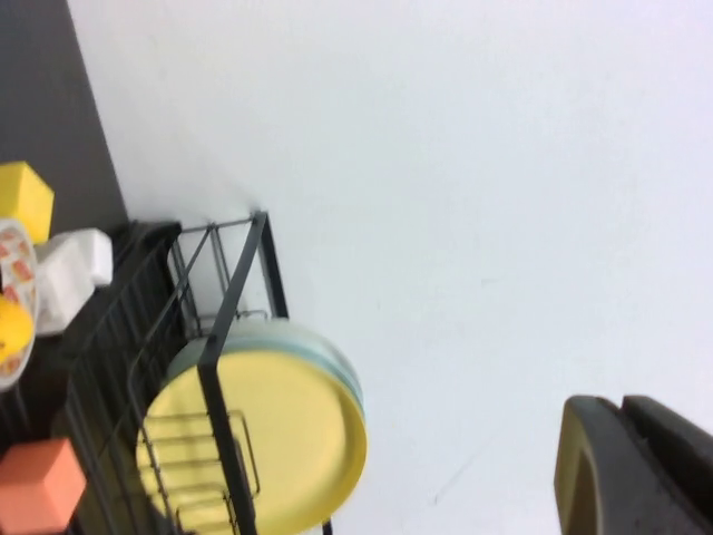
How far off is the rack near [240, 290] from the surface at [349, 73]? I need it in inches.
Roughly 10.2 in.
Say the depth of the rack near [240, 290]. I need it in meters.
The rack near [240, 290] sits about 0.509 m away.
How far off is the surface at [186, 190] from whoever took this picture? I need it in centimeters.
Its depth is about 67.1 cm.
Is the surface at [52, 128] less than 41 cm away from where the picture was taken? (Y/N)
N
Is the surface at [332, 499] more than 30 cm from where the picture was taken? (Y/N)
Y
